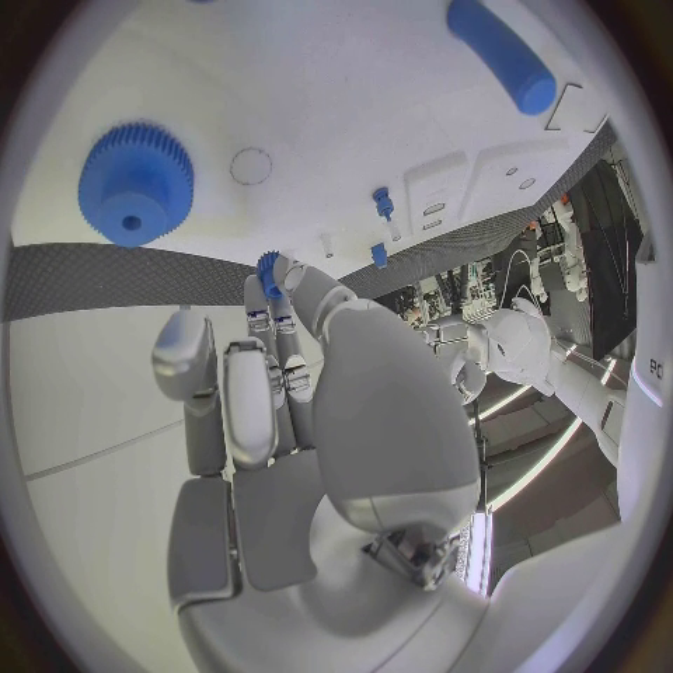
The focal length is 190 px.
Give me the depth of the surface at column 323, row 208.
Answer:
14.7cm
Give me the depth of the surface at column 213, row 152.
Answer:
6.8cm
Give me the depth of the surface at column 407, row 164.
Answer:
11.4cm
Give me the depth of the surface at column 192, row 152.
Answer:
6.2cm
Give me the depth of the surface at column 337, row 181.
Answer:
12.1cm
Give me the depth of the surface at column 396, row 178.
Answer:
12.8cm
